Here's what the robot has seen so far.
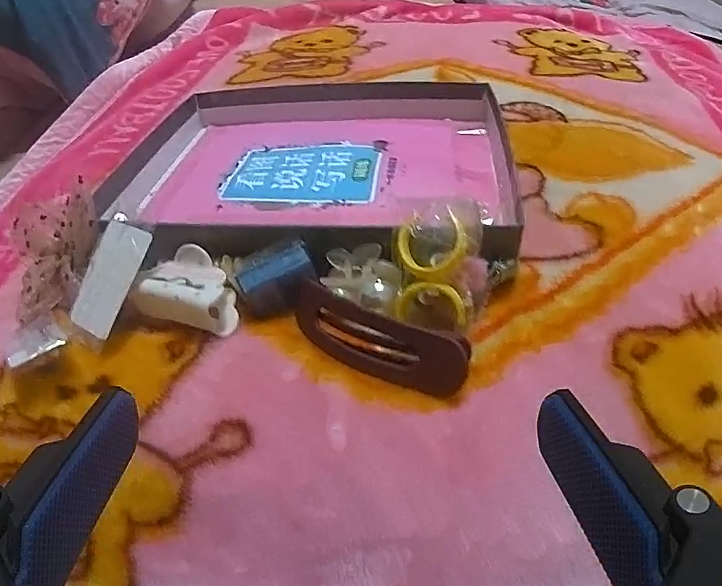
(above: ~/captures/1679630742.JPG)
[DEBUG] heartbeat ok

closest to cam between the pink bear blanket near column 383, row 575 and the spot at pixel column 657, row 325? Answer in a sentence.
Comparing the pink bear blanket near column 383, row 575 and the spot at pixel column 657, row 325, the smaller distance from the camera belongs to the pink bear blanket near column 383, row 575.
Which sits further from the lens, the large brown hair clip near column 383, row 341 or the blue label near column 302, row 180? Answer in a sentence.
In terms of distance to the camera, between the blue label near column 302, row 180 and the large brown hair clip near column 383, row 341 the larger belongs to the blue label.
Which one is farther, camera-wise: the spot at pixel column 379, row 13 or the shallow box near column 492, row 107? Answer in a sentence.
When the spot at pixel column 379, row 13 and the shallow box near column 492, row 107 are compared by camera distance, the farther is the spot at pixel column 379, row 13.
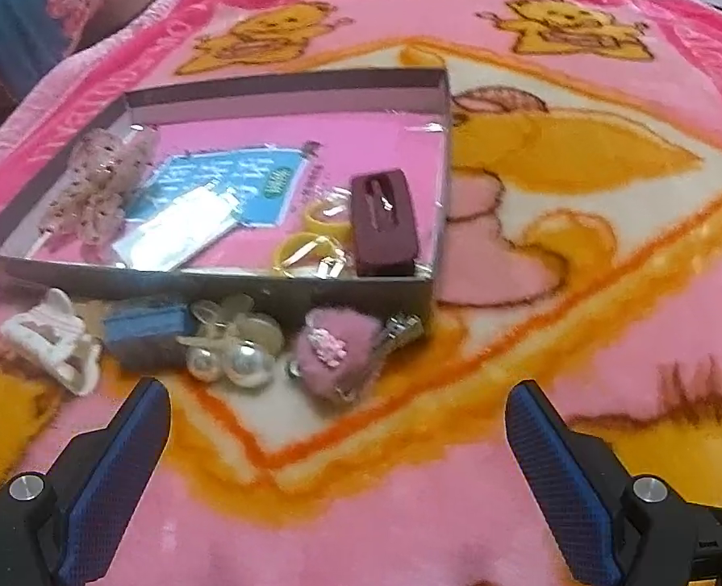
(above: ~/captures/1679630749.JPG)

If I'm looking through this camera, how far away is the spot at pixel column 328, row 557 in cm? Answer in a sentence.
From the viewpoint of this photo, the spot at pixel column 328, row 557 is 16.7 cm away.
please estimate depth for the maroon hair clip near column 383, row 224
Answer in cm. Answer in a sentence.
Seen from the camera, the maroon hair clip near column 383, row 224 lies at a depth of 25.3 cm.
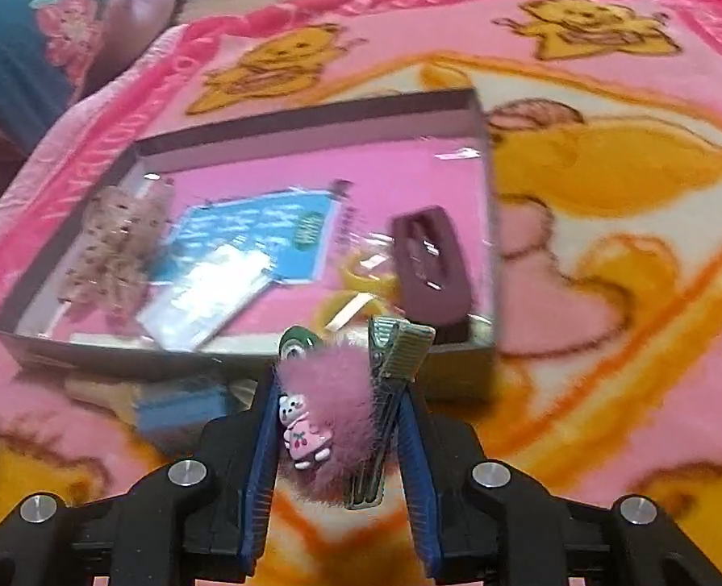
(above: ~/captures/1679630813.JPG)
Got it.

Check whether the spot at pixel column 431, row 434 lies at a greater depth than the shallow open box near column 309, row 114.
No.
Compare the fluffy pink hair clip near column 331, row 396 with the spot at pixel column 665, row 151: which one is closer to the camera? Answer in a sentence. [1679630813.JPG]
Between the fluffy pink hair clip near column 331, row 396 and the spot at pixel column 665, row 151, the one more in the foreground is the fluffy pink hair clip near column 331, row 396.
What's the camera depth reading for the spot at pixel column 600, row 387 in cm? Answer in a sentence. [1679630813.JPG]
The camera is separated from the spot at pixel column 600, row 387 by 19.8 cm.
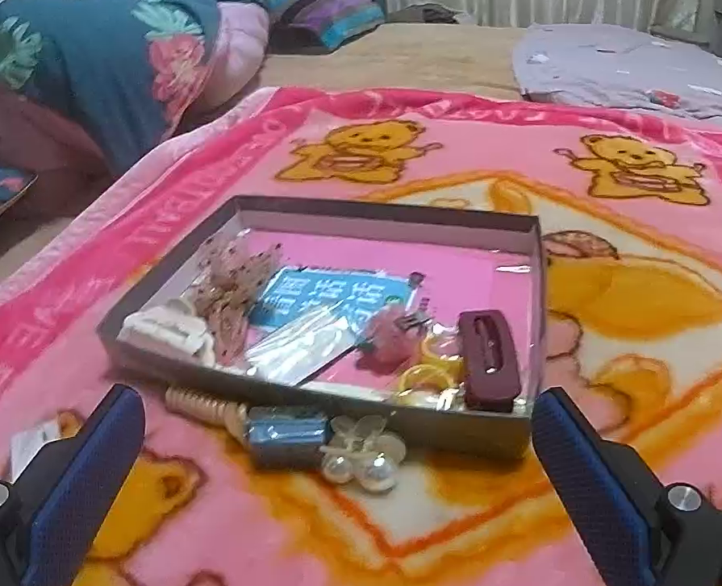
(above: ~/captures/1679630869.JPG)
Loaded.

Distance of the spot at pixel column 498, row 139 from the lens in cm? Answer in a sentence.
Looking through the camera, the spot at pixel column 498, row 139 is about 65.5 cm away.
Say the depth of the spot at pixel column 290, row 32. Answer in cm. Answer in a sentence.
Measured from the camera, the spot at pixel column 290, row 32 is 127.1 cm away.
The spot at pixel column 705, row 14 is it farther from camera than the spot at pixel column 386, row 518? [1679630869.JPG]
Yes.
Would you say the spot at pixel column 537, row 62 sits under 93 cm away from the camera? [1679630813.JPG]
Yes.
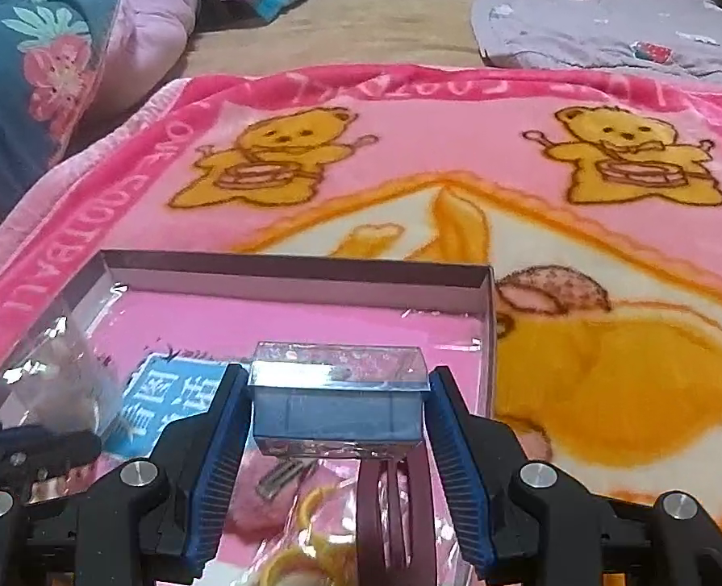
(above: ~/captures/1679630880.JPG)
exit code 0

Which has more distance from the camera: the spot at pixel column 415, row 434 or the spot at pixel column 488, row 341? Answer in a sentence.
Of the pair the spot at pixel column 488, row 341 and the spot at pixel column 415, row 434, the one farther out is the spot at pixel column 488, row 341.
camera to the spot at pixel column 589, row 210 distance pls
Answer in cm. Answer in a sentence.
Measured from the camera, the spot at pixel column 589, row 210 is 37.6 cm away.
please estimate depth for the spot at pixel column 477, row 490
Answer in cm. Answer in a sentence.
In this image, the depth of the spot at pixel column 477, row 490 is roughly 7.5 cm.
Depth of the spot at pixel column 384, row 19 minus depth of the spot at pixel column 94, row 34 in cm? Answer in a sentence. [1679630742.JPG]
Taking the spot at pixel column 94, row 34 as the reference, the spot at pixel column 384, row 19 is farther away by 16.5 cm.
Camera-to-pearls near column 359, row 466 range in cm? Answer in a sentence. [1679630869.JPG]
The pearls near column 359, row 466 appear at a camera distance of 25.8 cm.
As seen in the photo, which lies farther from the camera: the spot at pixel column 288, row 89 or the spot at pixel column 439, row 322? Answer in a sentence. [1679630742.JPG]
Between the spot at pixel column 288, row 89 and the spot at pixel column 439, row 322, the object deeper in the scene is the spot at pixel column 288, row 89.
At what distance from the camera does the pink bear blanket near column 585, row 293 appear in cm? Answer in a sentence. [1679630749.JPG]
Seen from the camera, the pink bear blanket near column 585, row 293 lies at a depth of 24.1 cm.
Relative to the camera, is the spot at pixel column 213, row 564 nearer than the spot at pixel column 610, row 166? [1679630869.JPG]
Yes.
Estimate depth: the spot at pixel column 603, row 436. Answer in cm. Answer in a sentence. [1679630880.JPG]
Relative to the camera, the spot at pixel column 603, row 436 sits at a depth of 23.5 cm.
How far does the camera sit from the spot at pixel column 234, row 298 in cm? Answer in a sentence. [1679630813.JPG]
The spot at pixel column 234, row 298 appears at a camera distance of 26.9 cm.
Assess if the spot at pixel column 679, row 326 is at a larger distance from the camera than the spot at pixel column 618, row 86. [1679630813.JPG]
No.
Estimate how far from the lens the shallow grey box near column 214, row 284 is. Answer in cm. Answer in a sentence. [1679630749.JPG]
As far as I can tell, the shallow grey box near column 214, row 284 is 22.5 cm from the camera.
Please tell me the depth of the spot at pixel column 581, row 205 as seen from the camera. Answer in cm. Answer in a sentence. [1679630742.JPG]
Looking through the camera, the spot at pixel column 581, row 205 is about 34.6 cm away.
